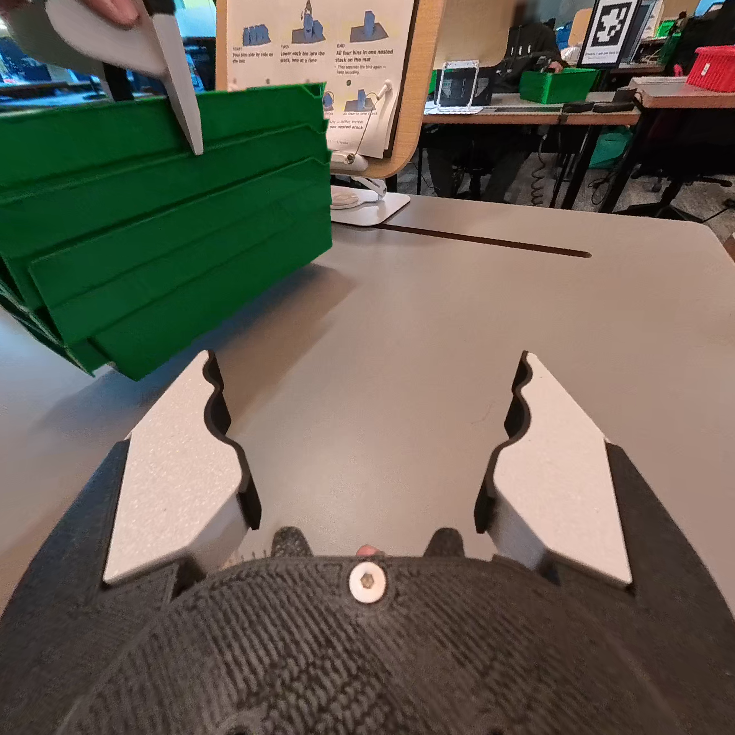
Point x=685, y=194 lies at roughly 244 cm from the camera.
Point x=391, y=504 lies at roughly 19 cm from the camera.
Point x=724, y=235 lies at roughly 195 cm from the camera.
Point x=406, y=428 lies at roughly 23 cm from the camera.
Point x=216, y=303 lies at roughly 28 cm from the camera.
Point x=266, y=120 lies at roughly 25 cm from the camera.
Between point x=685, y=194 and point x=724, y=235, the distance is 77 cm.
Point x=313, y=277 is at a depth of 40 cm.
